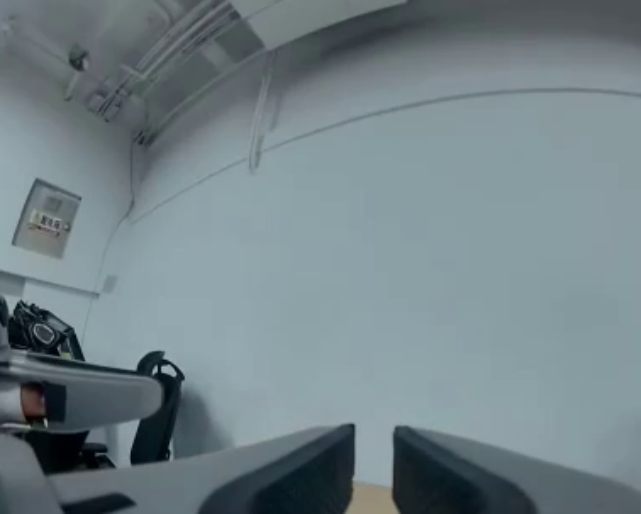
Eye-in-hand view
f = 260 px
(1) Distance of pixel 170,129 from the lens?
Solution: It's roughly 2426 millimetres from the lens.
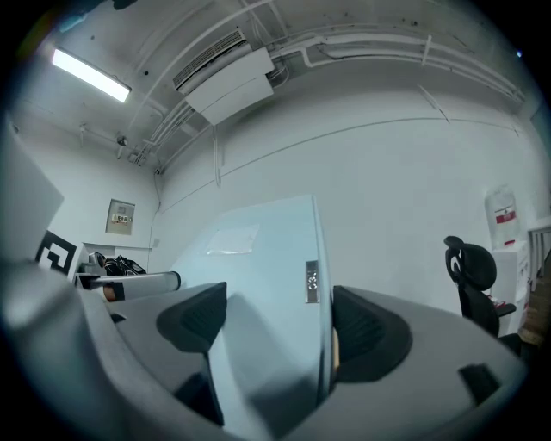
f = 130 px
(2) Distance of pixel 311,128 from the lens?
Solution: It's roughly 1073 millimetres from the lens.
